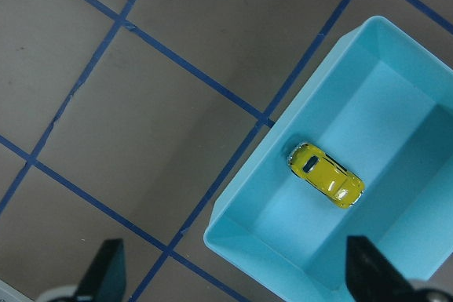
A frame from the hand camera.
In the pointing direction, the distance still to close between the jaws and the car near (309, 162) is 0.314 meters.
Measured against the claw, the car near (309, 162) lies right.
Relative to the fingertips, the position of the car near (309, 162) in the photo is higher.
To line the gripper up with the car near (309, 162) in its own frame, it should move 0.123 meters right and 0.035 meters down.
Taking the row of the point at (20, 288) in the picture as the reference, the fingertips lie above it.
